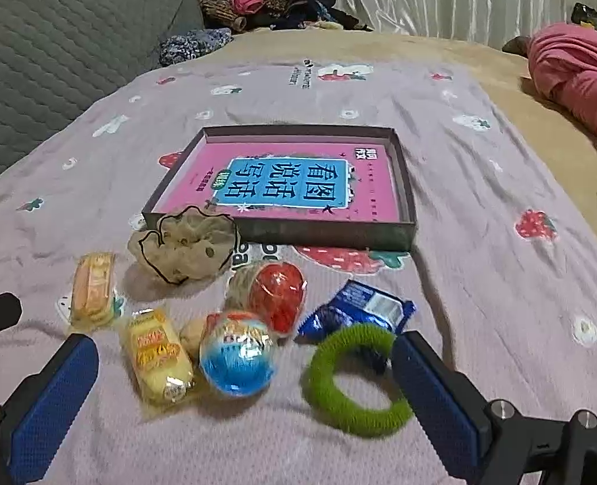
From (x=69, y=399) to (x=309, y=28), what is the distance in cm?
199.5

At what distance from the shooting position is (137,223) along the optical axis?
1.332 ft

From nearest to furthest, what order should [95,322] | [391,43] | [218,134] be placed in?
[95,322], [218,134], [391,43]

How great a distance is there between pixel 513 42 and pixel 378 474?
1908mm

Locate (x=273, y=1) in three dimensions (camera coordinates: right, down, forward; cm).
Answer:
(-9.0, -130.1, 158.8)

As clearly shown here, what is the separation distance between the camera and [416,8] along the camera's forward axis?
6.641 ft

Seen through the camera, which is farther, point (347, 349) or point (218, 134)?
point (218, 134)

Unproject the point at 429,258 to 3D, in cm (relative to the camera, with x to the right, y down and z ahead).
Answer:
(13.0, 1.6, 33.1)

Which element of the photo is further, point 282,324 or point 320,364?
point 282,324

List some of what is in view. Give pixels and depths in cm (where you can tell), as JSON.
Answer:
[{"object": "fuzzy green ring", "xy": [357, 381]}, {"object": "pink printed floor", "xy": [374, 188], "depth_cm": 43.6}, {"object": "lilac flower-print bedspread", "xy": [509, 292], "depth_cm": 29.2}, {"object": "beige scrunchie", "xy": [187, 251], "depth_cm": 31.2}, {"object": "red egg", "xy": [276, 295], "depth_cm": 26.0}, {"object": "blue-and-white plastic egg", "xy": [237, 353], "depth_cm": 20.9}]

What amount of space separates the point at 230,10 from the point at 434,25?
5.046ft

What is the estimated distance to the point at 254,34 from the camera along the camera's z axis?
1.47 metres

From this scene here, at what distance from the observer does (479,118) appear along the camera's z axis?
596 mm

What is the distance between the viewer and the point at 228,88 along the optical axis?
74.1 centimetres

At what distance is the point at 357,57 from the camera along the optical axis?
989 millimetres

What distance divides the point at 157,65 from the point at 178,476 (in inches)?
53.68

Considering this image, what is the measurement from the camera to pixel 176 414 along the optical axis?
218mm

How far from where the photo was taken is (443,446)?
0.08 m
